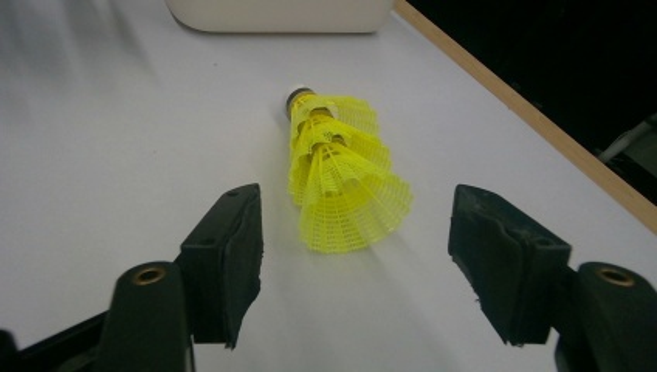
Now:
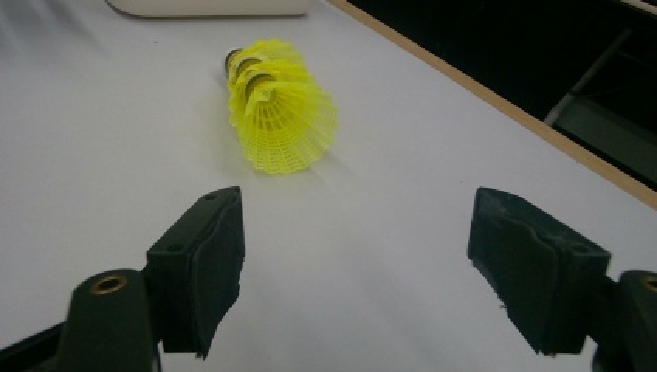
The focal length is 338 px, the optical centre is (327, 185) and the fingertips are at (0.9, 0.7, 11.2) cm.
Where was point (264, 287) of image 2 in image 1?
out of view
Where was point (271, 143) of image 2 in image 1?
[329, 213]
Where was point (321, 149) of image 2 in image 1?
[384, 230]
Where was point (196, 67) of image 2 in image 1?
[255, 99]
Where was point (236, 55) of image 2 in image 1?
[300, 96]
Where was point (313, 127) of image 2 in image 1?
[379, 203]
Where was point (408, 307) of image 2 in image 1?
out of view
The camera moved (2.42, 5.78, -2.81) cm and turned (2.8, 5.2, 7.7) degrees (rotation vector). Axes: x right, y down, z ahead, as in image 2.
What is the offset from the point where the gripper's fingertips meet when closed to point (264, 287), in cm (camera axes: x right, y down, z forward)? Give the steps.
In image 1: out of view, so can't triangulate
Depth by eye ≈ 16.9 cm
Right of the camera = (x - centre x) × depth / focal length = (264 - 327) × 16.9 / 338 = -3.1 cm
Down from the camera = (y - centre y) × depth / focal length = (287 - 185) × 16.9 / 338 = 5.1 cm
From the fingertips = (right, down, depth) - fingertips = (-3.1, 5.1, 16.9) - (0.9, 0.7, 11.2) = (-4.0, 4.4, 5.7) cm
Is that point where the fingertips would close? no
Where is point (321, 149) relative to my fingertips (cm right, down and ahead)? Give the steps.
In image 1: (384, 230)
Lens distortion: small
Without the rotation = (384, 230) rotated by (-2.8, -5.2, -7.7) degrees = (360, 240)
Shift in y = 240 - 149 = 91 px
Pixels from centre = 240 - 185 = 55 px
Depth = (focal length × move down - pixels from centre × move ahead) / shift = (338 × 5.78 - 55 × (-2.81)) / 91 = (1953.64 - (-154.55)) / 91 = 2108.19 / 91 = 23.2 cm
Right of the camera = (x - centre x) × depth / focal length = (321 - 327) × 23.2 / 338 = -0.4 cm
Down from the camera = (y - centre y) × depth / focal length = (149 - 185) × 23.2 / 338 = -2.5 cm
From the fingertips = (right, down, depth) - fingertips = (-0.4, -2.5, 23.2) - (0.9, 0.7, 11.2) = (-1.3, -3.2, 12.0) cm
Is that point where the fingertips would close? no
